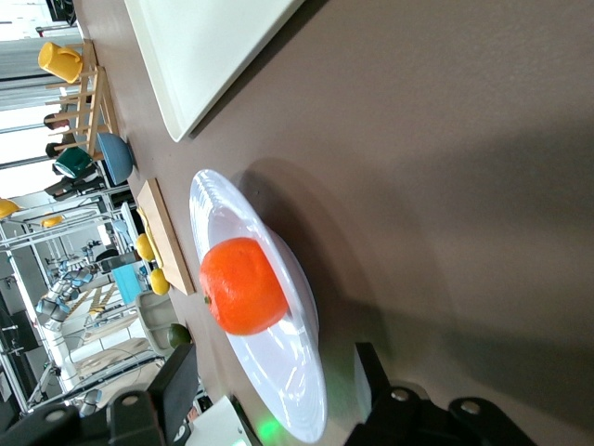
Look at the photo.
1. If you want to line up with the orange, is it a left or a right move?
left
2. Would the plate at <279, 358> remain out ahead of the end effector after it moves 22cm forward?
no
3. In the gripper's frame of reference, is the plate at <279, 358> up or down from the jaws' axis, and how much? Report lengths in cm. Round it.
7cm down
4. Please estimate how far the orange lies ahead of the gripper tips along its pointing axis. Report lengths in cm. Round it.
8cm
